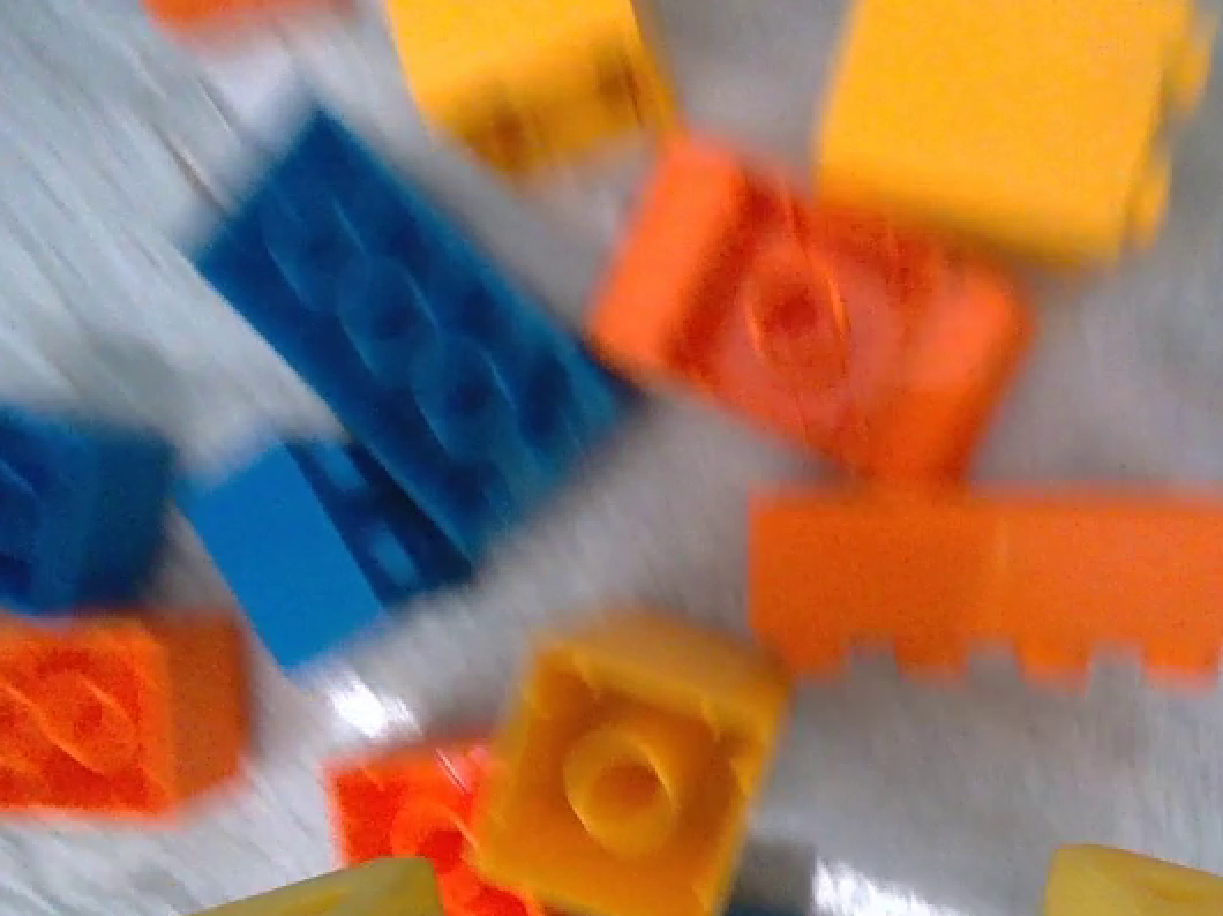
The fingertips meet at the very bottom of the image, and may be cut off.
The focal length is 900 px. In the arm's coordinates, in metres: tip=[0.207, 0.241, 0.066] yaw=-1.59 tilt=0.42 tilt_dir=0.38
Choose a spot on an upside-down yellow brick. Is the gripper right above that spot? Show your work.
Upside-down yellow brick: at (626, 783)
Where the gripper would land: (799, 748)
Offset right in the image ≈ -0.018 m
Offset up in the image ≈ 0.005 m (measured parallel to the ground, though from here the point appears below the landing spot)
Image right, in the arm's axes = (cos(yaw), sin(yaw)) = (cos(-1.59), sin(-1.59)) = (-0.019, -1.000)
Image up, in the arm's axes = (-sin(yaw), cos(yaw)) = (1.000, -0.019)
Move = offset right · image right + offset up · image up = -0.018 · (-0.019, -1.000) + 0.005 · (1.000, -0.019) = (0.005, 0.018) m
Target = tip + move = (0.207, 0.241) + (0.005, 0.018) = (0.212, 0.259) m
Length of the move = √(0.005² + 0.018²) = 0.019 m
Lined up (within 0.02 m)? 0.019 < 0.02, so yes
